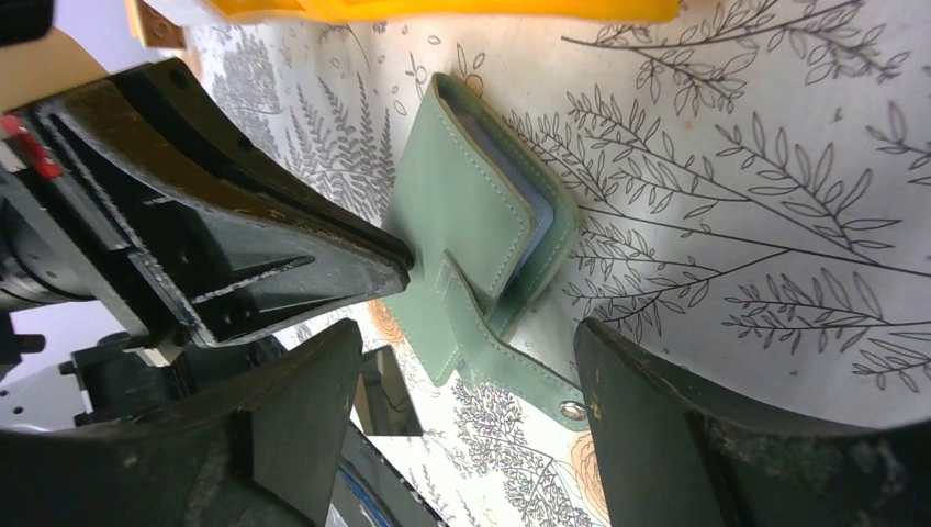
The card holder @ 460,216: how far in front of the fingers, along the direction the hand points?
3.3 cm.
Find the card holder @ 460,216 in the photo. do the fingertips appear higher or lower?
Lower.
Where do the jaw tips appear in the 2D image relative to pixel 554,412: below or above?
Above.
